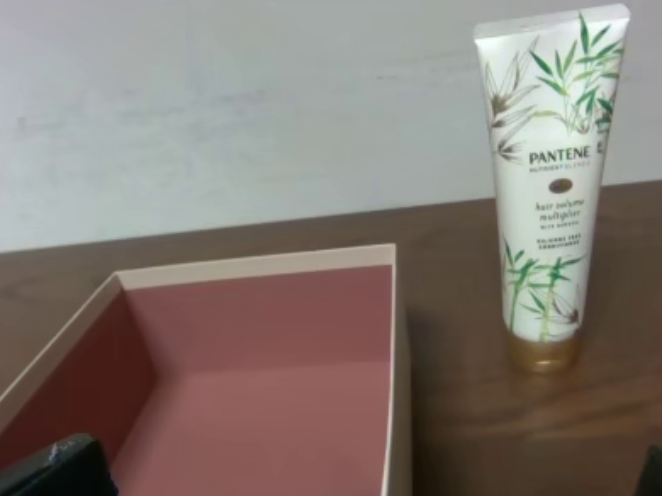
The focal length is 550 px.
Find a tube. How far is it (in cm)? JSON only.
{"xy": [549, 55], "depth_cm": 26.8}
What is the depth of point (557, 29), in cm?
26.4
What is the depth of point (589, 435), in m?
0.30
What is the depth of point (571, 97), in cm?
27.5
